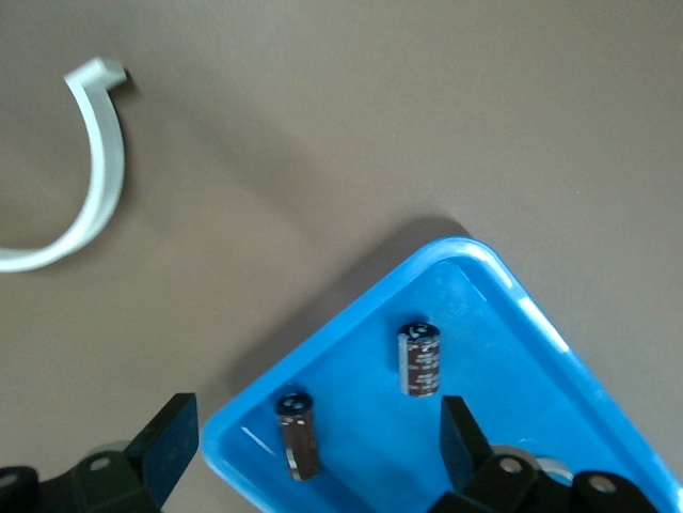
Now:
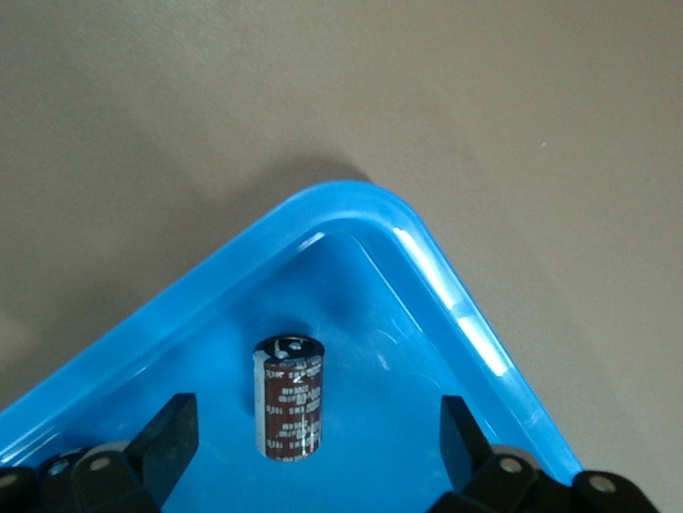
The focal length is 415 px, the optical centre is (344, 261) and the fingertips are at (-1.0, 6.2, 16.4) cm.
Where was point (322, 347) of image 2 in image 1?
[438, 330]
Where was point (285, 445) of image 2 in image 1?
[420, 387]
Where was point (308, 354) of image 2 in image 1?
[431, 334]
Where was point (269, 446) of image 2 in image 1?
[410, 388]
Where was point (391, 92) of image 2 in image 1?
[476, 177]
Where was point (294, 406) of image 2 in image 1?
[425, 365]
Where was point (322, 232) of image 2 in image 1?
[437, 265]
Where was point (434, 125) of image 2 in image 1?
[506, 193]
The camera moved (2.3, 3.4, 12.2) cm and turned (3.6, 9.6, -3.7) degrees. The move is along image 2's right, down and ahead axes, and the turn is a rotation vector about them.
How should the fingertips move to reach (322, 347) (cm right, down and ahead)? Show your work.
In image 1: (438, 330)
Lens distortion: small
Without the rotation = (438, 330) rotated by (-3.6, -9.6, 3.7) degrees = (362, 359)
Shift in x = 362 - 322 = 40 px
Pixels from centre = 362 - 344 = 18 px
Depth = (focal length * move right - pixels from centre * move ahead) / shift = (415 * 2.3 - 18 * 12.2) / 40 = (954.5 - 219.6) / 40 = 734.9 / 40 = 18.4 cm
Right of the camera = (x - centre x) * depth / focal length = (322 - 344) * 18.4 / 415 = -1.0 cm
Down from the camera = (y - centre y) * depth / focal length = (347 - 261) * 18.4 / 415 = 3.8 cm
From the fingertips = (right, down, depth) - fingertips = (-1.0, 3.8, 18.4) - (-1.0, 6.2, 16.4) = (0.0, -2.4, 2.0) cm
Is that point where the fingertips would close? no
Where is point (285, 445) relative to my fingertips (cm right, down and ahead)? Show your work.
In image 1: (420, 387)
Lens distortion: small
Without the rotation = (420, 387) rotated by (-3.6, -9.6, 3.7) degrees = (341, 416)
Shift in x = 341 - 285 = 56 px
Pixels from centre = 341 - 344 = -3 px
Depth = (focal length * move right - pixels from centre * move ahead) / shift = (415 * 2.3 - (-3) * 12.2) / 56 = (954.5 - (-36.6)) / 56 = 991.1 / 56 = 17.7 cm
Right of the camera = (x - centre x) * depth / focal length = (285 - 344) * 17.7 / 415 = -2.5 cm
Down from the camera = (y - centre y) * depth / focal length = (445 - 261) * 17.7 / 415 = 7.8 cm
From the fingertips = (right, down, depth) - fingertips = (-2.5, 7.8, 17.7) - (-1.0, 6.2, 16.4) = (-1.5, 1.6, 1.3) cm
Is that point where the fingertips would close? maybe
